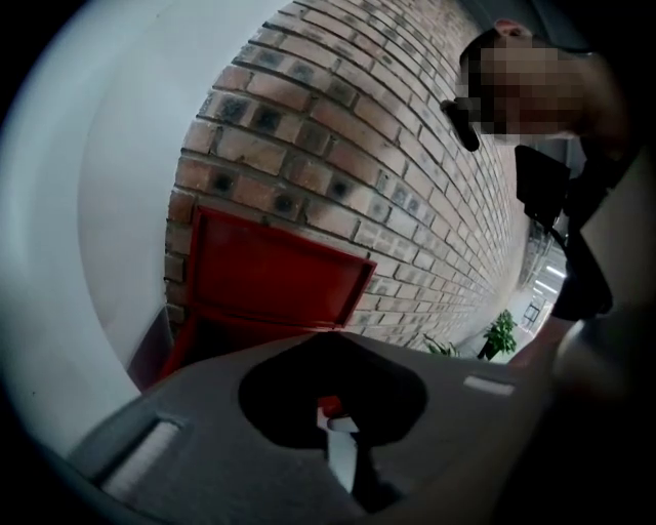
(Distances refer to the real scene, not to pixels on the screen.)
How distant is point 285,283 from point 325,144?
0.912ft

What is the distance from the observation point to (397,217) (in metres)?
0.361

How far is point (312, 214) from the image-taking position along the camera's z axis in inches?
11.33

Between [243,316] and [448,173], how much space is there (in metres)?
0.676

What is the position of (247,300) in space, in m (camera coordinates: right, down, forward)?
(-0.162, 0.087, 0.290)

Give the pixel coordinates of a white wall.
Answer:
(108, 205)

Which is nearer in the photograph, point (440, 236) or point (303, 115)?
point (303, 115)

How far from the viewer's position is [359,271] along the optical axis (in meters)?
0.350

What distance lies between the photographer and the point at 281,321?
0.327 m

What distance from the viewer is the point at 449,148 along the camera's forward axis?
0.337 metres

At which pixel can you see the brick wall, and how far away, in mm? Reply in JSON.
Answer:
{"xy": [410, 154], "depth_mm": 307}

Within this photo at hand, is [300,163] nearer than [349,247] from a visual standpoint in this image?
Yes

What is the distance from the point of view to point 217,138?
18.2cm

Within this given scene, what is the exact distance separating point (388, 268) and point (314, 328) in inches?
10.16

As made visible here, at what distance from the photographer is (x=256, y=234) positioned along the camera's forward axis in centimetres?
25.4

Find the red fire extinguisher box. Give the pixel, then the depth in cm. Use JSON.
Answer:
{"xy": [270, 278], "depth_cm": 29.0}

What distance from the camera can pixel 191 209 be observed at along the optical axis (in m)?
0.208

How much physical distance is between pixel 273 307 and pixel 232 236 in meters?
0.167

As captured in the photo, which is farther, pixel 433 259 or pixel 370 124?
pixel 433 259

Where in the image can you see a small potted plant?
(500,331)

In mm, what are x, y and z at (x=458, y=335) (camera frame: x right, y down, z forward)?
(1408, 828, 1256)
